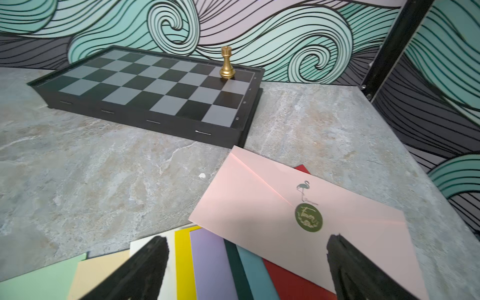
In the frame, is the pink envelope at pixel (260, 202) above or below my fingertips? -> Above.
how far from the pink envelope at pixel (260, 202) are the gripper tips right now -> 0.094 m.
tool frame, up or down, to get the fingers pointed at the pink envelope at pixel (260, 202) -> Down.
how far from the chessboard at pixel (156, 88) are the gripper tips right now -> 0.280 m.
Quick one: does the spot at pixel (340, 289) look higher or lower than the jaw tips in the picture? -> Lower.
